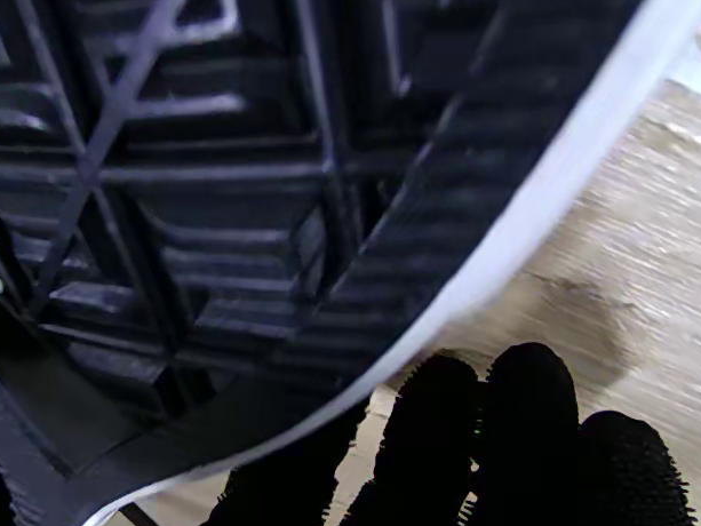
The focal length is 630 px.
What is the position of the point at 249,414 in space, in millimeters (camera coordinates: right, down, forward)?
(-11, 16, 66)

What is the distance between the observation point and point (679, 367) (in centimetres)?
12.7

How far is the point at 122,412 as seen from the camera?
7.4 centimetres

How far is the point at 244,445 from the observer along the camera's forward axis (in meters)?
0.07

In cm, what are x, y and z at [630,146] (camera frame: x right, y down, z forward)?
(4.1, -1.7, 9.8)

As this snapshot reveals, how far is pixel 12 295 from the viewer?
0.222 ft

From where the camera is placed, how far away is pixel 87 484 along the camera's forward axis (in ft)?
0.28

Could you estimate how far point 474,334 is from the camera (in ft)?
0.43

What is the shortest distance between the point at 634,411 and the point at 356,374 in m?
0.10

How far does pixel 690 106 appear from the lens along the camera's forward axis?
9.2cm

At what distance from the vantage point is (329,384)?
6.0 cm

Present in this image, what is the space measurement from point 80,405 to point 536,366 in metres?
0.08

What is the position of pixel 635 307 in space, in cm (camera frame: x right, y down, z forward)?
(5.2, 0.8, 11.9)

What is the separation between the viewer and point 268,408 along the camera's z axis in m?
0.06
